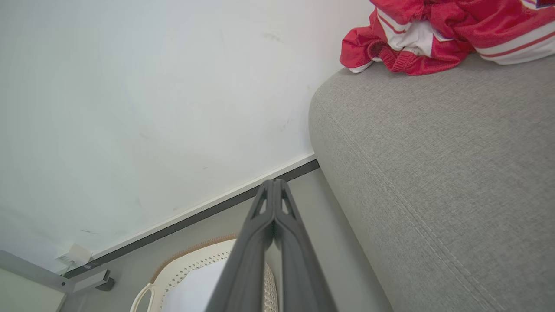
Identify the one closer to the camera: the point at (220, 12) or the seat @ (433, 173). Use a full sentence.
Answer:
For the point at (220, 12) versus the seat @ (433, 173), closer to the camera is the seat @ (433, 173).
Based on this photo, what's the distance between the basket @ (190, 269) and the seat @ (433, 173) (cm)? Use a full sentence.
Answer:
As the crow flies, the basket @ (190, 269) to the seat @ (433, 173) is 58.4 cm.
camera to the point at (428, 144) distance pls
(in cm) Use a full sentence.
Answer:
From the viewpoint of this photo, the point at (428, 144) is 20.3 cm away.
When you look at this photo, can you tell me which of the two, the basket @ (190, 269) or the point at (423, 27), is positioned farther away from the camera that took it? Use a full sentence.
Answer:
Ranking the basket @ (190, 269) and the point at (423, 27) by depth, the farther comes out as the basket @ (190, 269).
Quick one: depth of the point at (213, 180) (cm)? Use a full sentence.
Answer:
The point at (213, 180) lies at roughly 72.5 cm from the camera.
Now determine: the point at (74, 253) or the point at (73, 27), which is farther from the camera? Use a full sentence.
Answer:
Of the point at (74, 253) and the point at (73, 27), the camera is farther from the point at (74, 253).
